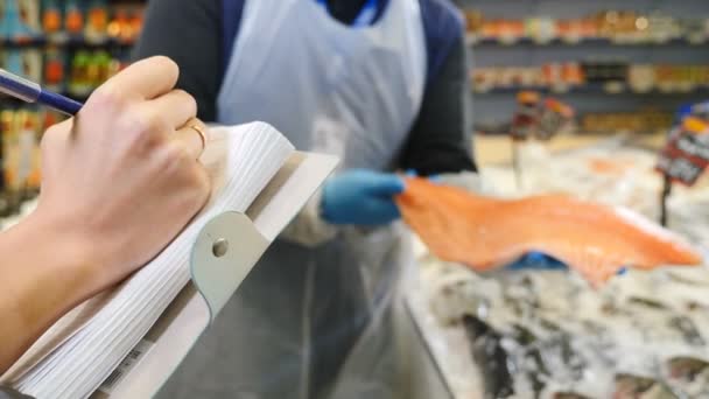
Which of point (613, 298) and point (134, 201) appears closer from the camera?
point (134, 201)

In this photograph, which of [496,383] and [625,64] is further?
[625,64]

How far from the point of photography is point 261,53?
2.52 ft

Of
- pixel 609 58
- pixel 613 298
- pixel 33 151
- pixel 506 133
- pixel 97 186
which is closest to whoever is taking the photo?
pixel 97 186

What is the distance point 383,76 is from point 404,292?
1.04 feet

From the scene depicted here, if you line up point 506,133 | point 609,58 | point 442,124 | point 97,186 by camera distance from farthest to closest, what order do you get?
1. point 609,58
2. point 506,133
3. point 442,124
4. point 97,186

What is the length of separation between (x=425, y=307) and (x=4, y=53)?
3.37m

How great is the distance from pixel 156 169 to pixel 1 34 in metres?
3.45

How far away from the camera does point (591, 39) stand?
3982 millimetres

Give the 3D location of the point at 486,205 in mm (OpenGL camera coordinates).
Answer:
(165, -8, -744)

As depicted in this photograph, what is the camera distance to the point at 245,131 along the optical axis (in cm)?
44

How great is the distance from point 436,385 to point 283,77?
435mm

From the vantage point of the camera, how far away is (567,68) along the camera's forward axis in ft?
13.5

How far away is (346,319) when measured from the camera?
0.85m

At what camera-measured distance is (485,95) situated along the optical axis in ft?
14.5

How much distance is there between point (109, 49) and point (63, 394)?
359cm

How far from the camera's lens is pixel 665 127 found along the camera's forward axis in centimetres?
409

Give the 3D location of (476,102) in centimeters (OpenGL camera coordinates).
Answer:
(90, 72, -442)

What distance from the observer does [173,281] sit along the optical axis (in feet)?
1.23

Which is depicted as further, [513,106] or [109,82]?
[513,106]

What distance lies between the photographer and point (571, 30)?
3.99 meters

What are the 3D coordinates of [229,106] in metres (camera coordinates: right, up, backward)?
(-0.16, 0.12, -0.77)

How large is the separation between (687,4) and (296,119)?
433cm
